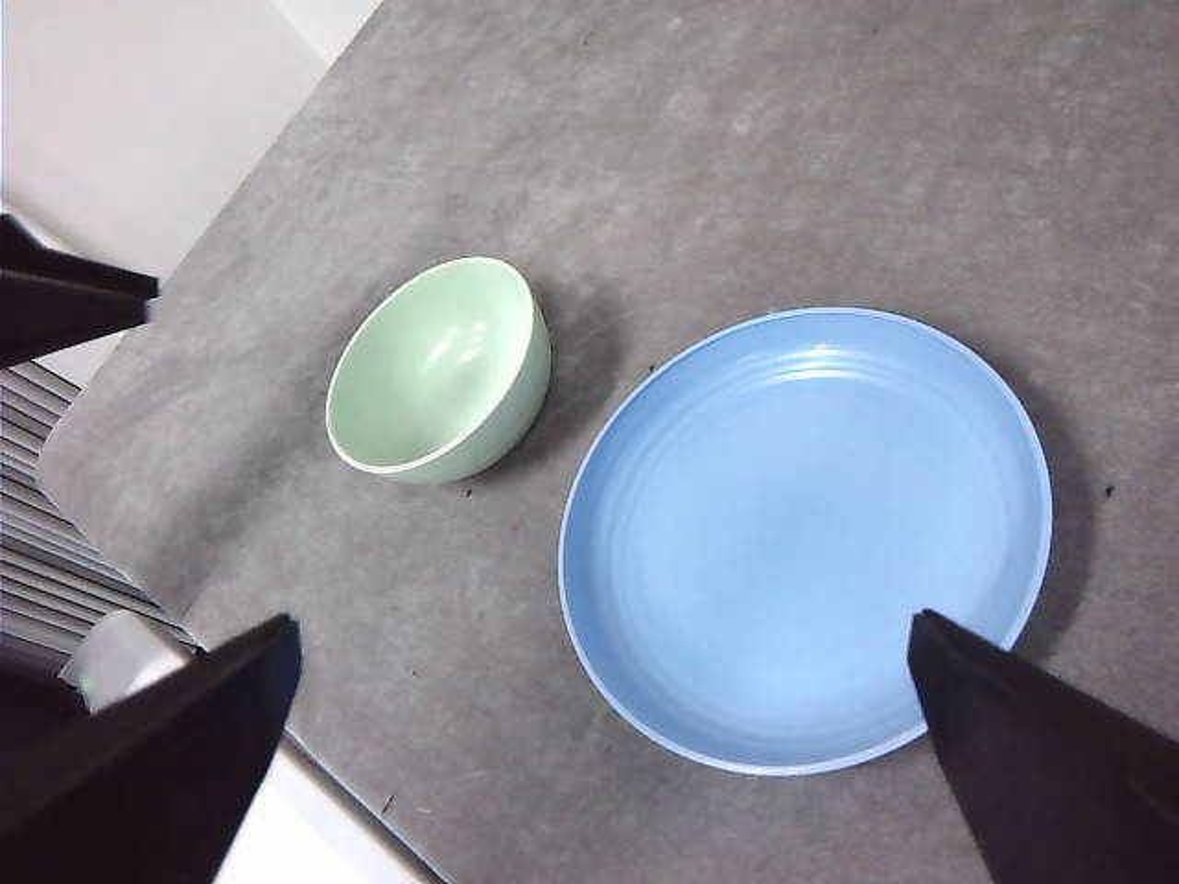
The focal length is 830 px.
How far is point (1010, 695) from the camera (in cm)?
9.5
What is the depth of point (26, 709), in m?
0.486
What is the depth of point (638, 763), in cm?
33.7
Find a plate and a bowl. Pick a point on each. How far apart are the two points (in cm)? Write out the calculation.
Plate: pixel (824, 474), depth: about 35.6 cm
Bowl: pixel (439, 378), depth: about 51.5 cm
Gap across the image: about 20.4 cm
Depth gap = 51.5 - 35.6 = 15.9 cm
Distance = sqrt(gap across the image^2 + depth gap^2) = sqrt(20.4^2 + 15.9^2) = 25.9 cm
